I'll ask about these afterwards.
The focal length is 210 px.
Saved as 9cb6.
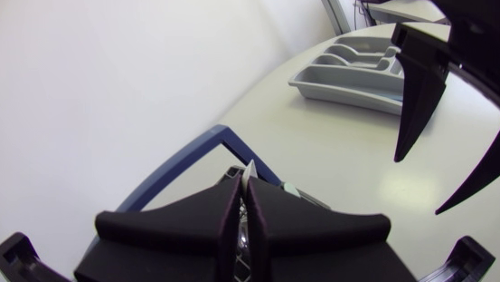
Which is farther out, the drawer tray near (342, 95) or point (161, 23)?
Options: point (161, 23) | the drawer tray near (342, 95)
point (161, 23)
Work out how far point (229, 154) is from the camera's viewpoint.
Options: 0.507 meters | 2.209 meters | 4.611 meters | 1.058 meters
0.507 meters
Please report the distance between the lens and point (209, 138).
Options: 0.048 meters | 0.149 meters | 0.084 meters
0.149 meters
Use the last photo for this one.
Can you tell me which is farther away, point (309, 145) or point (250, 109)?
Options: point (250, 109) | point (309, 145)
point (250, 109)
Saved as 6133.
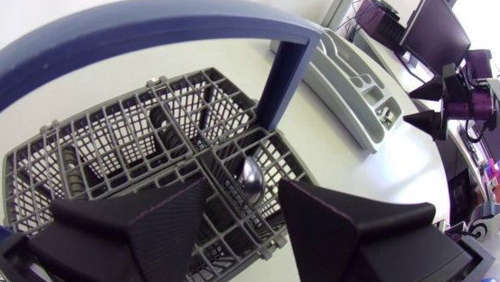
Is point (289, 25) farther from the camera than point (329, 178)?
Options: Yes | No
No
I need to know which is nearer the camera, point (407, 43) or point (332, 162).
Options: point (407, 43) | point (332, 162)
point (332, 162)
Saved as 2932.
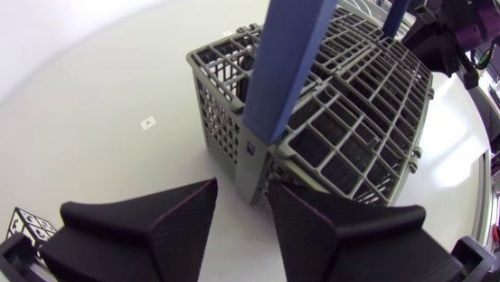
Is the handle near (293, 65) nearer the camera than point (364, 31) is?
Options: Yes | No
Yes
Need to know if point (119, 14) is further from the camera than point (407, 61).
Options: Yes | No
Yes
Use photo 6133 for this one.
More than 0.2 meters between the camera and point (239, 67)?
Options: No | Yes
Yes
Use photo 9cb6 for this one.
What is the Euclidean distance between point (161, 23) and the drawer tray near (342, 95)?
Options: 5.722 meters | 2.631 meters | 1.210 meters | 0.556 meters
0.556 meters
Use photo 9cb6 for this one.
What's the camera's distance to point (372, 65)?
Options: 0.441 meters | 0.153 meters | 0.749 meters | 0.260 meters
0.441 meters
